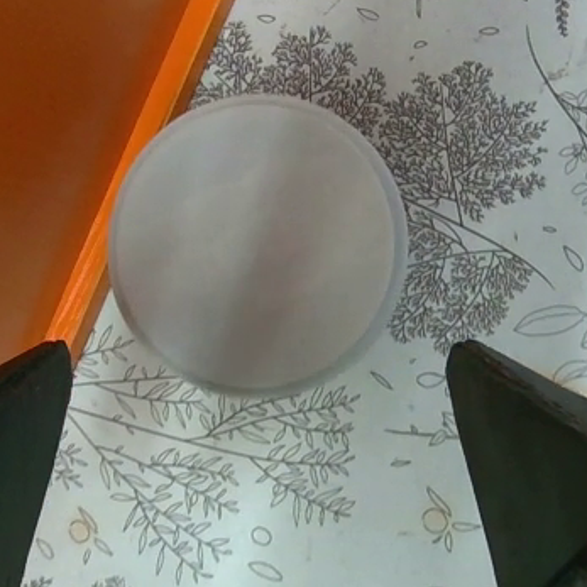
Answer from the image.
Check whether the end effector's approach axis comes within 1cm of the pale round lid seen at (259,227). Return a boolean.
False
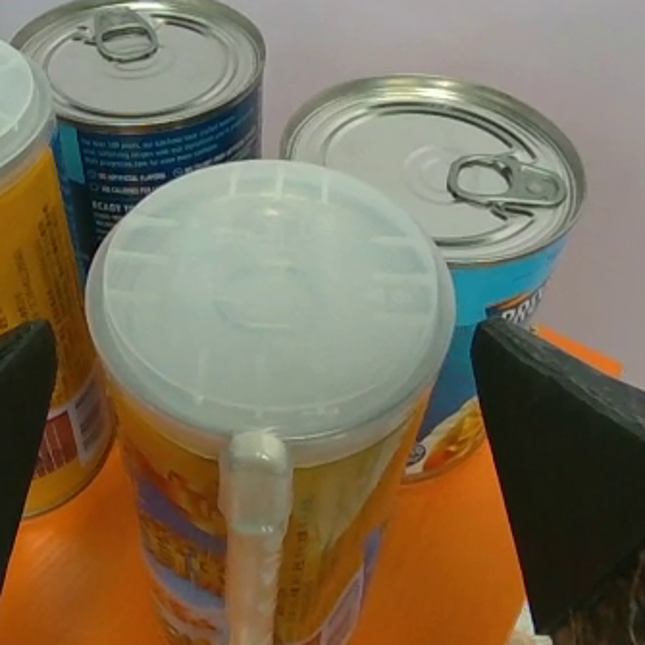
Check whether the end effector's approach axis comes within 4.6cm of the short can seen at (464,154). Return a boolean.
False
